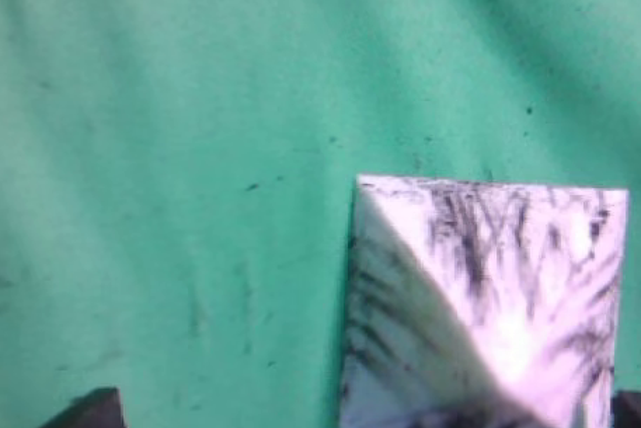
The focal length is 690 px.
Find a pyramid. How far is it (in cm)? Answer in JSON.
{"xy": [484, 286], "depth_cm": 15.1}
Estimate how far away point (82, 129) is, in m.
0.167
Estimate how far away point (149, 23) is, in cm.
16.6
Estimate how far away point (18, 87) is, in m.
0.166
